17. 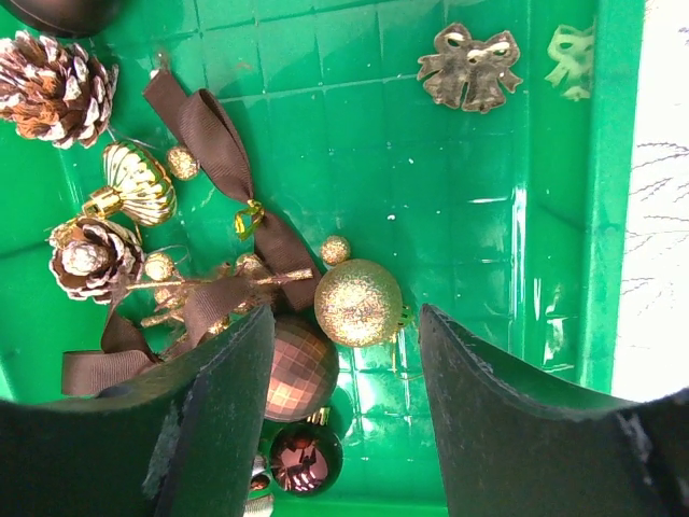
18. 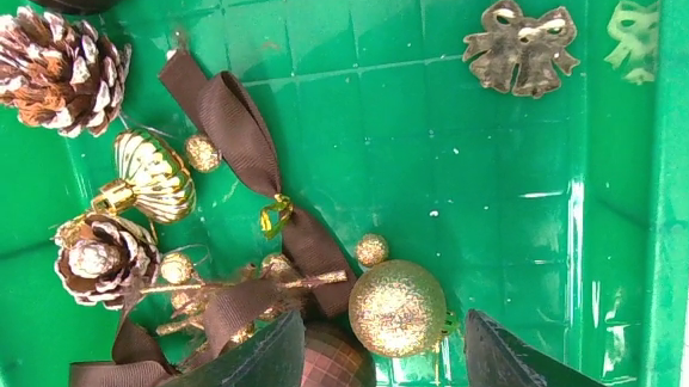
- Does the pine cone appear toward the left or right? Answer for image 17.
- left
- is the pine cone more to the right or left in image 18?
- left
